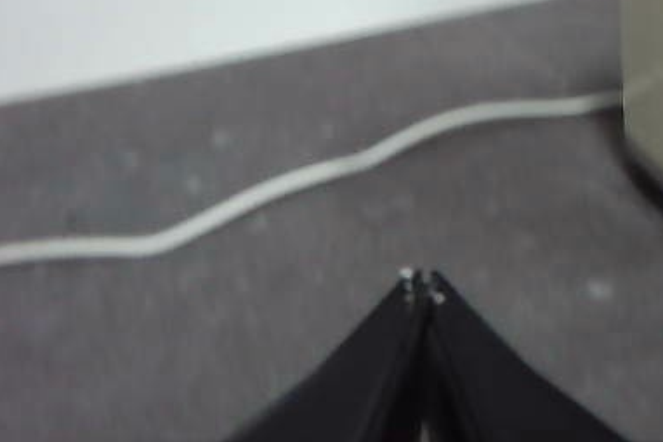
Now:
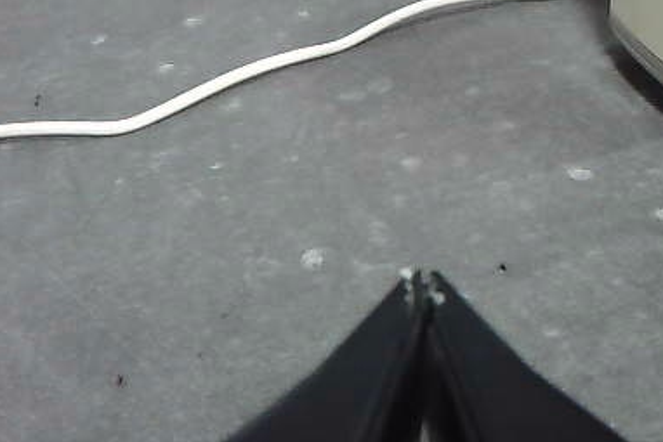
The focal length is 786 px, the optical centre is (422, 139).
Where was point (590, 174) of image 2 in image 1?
[611, 290]
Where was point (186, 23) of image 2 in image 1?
[215, 140]
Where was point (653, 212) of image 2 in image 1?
out of view
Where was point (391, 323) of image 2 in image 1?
on the gripper
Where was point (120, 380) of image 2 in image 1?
out of view
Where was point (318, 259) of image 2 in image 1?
hidden
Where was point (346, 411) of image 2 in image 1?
on the gripper
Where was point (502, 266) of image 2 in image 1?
hidden
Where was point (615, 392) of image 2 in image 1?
out of view
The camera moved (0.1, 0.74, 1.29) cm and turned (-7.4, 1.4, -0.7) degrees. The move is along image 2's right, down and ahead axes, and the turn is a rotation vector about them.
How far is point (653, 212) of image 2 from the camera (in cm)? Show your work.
Same point in image 1: out of view, so can't triangulate
Estimated depth ≈ 32.8 cm
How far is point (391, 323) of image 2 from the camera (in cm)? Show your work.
Same point in image 1: it moves with the camera, so can't triangulate
Estimated depth ≈ 11.0 cm
